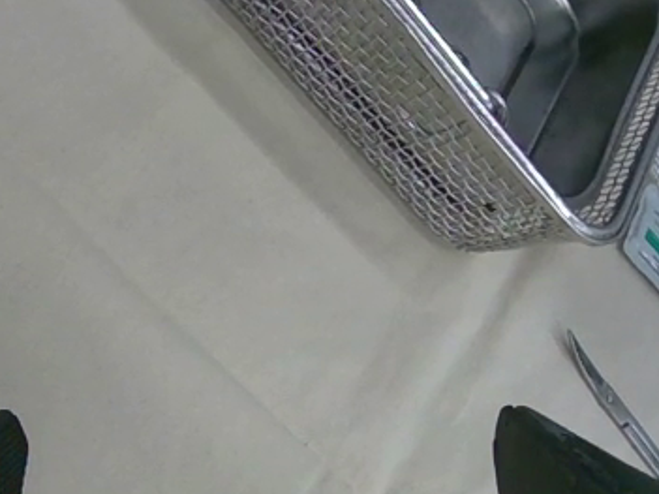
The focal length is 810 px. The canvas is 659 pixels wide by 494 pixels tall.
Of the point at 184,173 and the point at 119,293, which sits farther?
the point at 184,173

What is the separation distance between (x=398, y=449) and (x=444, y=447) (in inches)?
0.98

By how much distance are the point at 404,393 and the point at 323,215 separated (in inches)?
3.10

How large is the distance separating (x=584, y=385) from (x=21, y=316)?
10.65 inches

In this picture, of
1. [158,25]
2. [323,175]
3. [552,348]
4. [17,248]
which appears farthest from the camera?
[552,348]

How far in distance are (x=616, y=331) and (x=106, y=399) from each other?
0.895ft

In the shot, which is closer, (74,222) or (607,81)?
(74,222)

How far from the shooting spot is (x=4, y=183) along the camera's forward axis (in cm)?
24.7

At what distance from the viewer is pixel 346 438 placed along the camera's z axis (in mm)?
306

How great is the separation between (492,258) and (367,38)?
5.26 inches

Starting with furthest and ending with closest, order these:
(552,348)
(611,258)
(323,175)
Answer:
(611,258), (552,348), (323,175)

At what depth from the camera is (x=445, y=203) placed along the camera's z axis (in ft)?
1.077

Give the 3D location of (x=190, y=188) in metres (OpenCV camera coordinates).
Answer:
(-0.050, -0.020, 0.287)

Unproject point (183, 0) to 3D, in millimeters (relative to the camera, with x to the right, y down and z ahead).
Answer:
(-54, -89, 300)

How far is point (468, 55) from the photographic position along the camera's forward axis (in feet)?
1.262

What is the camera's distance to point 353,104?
313 millimetres

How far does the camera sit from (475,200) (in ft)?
1.033

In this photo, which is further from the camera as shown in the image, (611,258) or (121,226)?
(611,258)

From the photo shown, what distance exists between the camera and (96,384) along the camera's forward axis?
252mm

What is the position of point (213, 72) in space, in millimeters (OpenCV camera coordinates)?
(-43, -64, 303)

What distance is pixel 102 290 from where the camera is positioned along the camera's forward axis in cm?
25.9

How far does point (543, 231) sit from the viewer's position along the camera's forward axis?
0.314m

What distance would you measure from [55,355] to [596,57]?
30.1 cm
